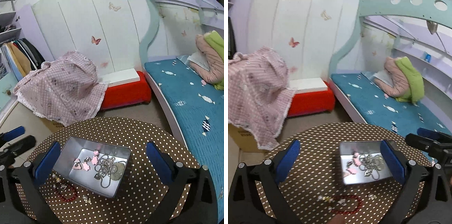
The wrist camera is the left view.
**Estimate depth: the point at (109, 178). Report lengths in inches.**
7.8 in

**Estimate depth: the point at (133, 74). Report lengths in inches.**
46.8 in

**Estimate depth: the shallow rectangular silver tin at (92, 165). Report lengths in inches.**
9.1 in

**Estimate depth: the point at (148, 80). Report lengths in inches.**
46.2 in

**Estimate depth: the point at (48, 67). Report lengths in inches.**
36.3 in

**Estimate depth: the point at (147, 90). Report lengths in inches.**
46.1 in

